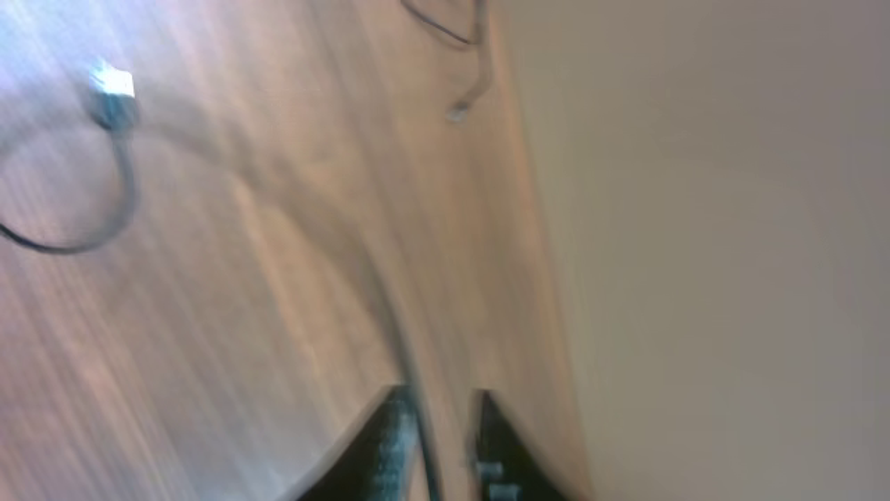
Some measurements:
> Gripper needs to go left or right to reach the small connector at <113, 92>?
I'm going with left.
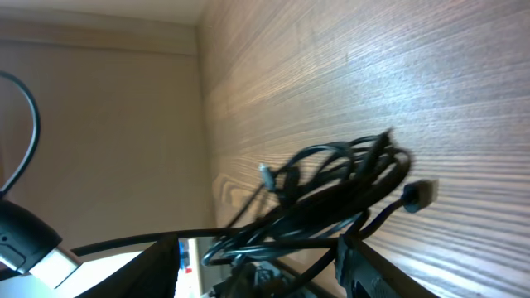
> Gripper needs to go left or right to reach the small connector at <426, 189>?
I'm going with right.
